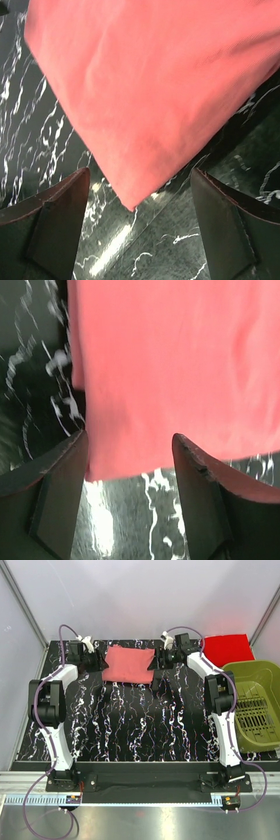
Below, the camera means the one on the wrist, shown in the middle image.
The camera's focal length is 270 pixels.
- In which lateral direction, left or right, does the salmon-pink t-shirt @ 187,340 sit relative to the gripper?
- Should be right.
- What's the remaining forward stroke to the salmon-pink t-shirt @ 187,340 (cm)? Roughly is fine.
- Looks like 10 cm.
